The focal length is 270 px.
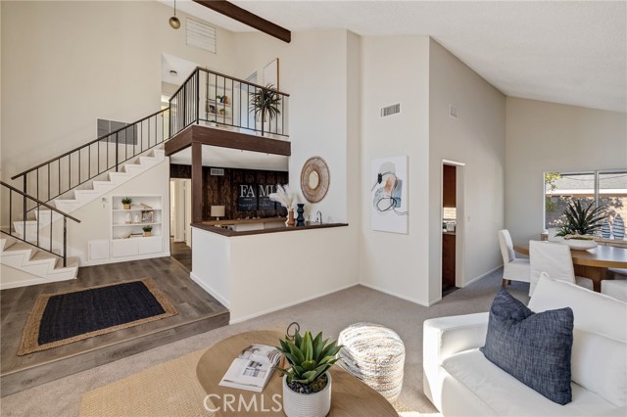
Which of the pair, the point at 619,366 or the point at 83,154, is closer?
the point at 619,366

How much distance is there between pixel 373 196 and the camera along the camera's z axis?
14.7 ft

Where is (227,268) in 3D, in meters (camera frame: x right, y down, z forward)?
(-1.05, 0.74, 3.36)

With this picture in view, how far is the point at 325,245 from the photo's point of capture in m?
4.25

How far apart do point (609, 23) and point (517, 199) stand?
4.13 meters

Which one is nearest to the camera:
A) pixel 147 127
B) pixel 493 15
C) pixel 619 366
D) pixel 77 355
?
pixel 619 366

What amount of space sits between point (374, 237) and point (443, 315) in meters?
1.49

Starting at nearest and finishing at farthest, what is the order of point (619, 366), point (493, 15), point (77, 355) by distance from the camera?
point (619, 366) → point (77, 355) → point (493, 15)

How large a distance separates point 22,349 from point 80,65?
6.14 m

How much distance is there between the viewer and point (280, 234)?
12.2 ft

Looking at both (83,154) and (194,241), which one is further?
(83,154)

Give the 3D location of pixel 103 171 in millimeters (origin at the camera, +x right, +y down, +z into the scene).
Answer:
(-4768, -833, 6238)

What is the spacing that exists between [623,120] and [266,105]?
6.45 m

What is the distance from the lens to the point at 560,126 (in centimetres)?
545

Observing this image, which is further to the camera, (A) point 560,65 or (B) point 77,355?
(A) point 560,65

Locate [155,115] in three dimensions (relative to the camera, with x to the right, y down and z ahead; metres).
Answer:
(-4.00, -2.34, 6.95)

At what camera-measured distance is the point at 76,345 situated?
8.36 ft

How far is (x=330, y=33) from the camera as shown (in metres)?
4.72

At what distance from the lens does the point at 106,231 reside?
5.69 metres

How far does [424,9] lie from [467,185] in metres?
2.82

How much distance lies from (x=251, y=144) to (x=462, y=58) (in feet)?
12.4

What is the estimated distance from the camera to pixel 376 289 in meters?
4.44

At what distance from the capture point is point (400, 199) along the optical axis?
13.4 feet
